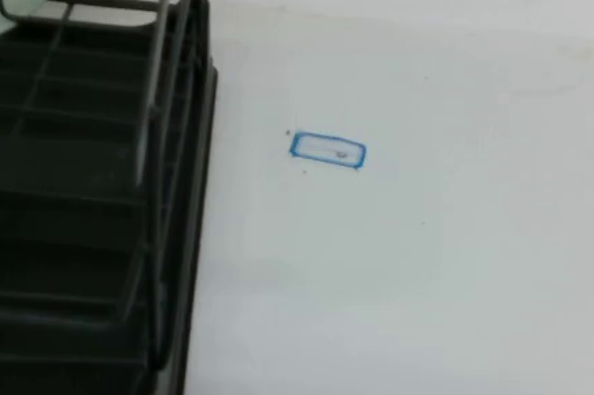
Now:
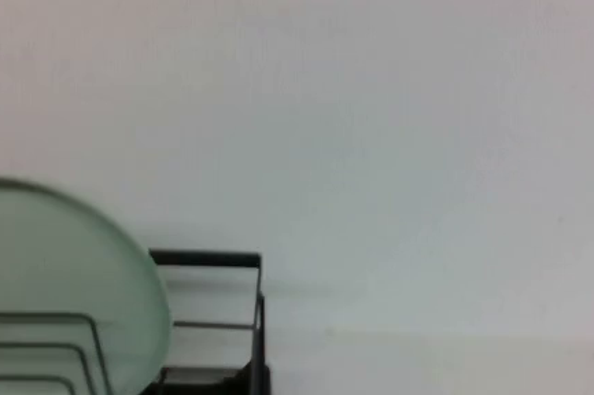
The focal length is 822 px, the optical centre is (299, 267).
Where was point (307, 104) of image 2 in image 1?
out of view
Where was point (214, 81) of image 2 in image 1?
out of view
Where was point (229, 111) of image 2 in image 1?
out of view
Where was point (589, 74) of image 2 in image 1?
out of view
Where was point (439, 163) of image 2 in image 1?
out of view
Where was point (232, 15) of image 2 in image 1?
out of view
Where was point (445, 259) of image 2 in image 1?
out of view
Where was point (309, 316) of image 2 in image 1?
out of view
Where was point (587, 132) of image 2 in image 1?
out of view
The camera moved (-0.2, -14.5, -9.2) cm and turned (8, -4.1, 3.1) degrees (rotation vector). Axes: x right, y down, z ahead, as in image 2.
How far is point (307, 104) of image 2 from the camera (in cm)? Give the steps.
In image 1: out of view, so can't triangulate
Estimated depth ≈ 54.9 cm
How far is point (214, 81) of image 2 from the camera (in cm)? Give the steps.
In image 1: out of view, so can't triangulate
Estimated depth ≈ 54.1 cm
